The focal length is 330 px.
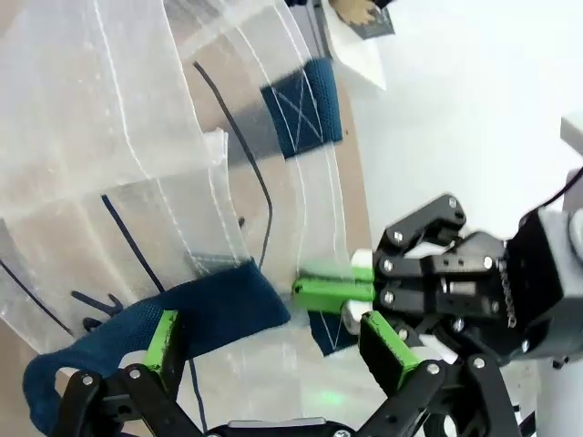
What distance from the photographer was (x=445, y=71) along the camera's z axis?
120.3cm

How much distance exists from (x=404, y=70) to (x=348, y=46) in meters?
0.392

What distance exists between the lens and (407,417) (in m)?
0.071

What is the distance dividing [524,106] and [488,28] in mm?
370

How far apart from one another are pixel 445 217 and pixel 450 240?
0.018 meters

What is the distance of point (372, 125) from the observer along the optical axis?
1.428 m

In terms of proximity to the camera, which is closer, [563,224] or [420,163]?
[563,224]

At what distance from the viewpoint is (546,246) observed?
12.2cm

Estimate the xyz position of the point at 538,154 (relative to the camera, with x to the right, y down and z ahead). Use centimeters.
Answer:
(101.9, -28.4, 107.0)

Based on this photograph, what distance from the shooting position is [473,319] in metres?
0.141

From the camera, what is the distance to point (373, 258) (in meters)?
0.164

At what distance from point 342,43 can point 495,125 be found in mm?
720

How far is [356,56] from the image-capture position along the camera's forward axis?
109.1 cm

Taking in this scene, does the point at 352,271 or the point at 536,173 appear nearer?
the point at 352,271

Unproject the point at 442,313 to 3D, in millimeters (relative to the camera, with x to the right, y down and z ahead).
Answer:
(71, 43, 141)

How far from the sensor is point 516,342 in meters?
0.133

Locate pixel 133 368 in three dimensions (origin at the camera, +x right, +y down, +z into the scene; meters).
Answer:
(-0.050, 0.046, 0.089)

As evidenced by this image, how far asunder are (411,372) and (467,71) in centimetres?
145.0

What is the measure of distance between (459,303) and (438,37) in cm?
144.6

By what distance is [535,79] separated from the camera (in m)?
1.006

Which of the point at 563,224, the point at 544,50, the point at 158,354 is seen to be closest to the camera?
the point at 158,354

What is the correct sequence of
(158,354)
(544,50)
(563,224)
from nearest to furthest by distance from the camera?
(158,354) < (563,224) < (544,50)

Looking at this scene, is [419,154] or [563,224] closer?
[563,224]
